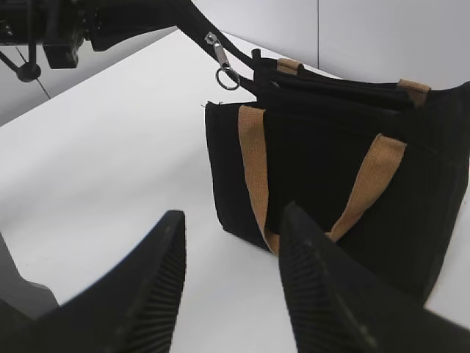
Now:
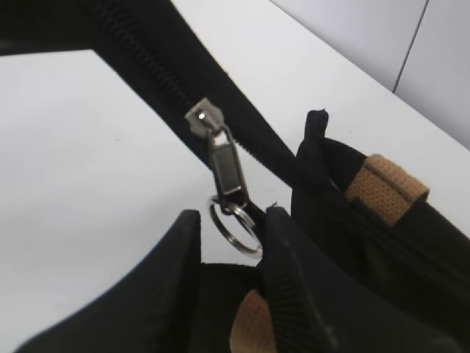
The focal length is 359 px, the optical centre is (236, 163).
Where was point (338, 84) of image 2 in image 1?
hidden
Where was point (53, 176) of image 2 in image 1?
[116, 161]
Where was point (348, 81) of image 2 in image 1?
hidden
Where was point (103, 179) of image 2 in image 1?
[149, 155]
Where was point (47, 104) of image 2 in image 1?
[97, 126]
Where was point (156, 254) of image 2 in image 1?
on the gripper
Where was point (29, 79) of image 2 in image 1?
[80, 116]
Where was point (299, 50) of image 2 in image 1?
hidden
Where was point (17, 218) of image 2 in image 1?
[102, 186]
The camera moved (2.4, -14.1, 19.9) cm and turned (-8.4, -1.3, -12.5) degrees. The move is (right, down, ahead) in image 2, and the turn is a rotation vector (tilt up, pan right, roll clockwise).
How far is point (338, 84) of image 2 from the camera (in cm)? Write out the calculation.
Match in image 1: hidden, so can't triangulate
Estimated depth ≈ 43.2 cm
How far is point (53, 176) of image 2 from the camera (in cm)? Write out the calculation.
Match in image 1: (116, 161)
Lens distortion: small
Without the rotation = (116, 161) rotated by (8.4, 1.3, 12.5) degrees = (132, 83)
Parallax in y = 83 - 176 = -93 px
Pixels from centre = 83 - 163 = -80 px
Depth = (focal length × move down - pixels from centre × move ahead) / parallax = (359 × (-14.1) - (-80) × 19.9) / (-93) = (-5061.9 - (-1592)) / (-93) = -3469.9 / (-93) = 37.3 cm
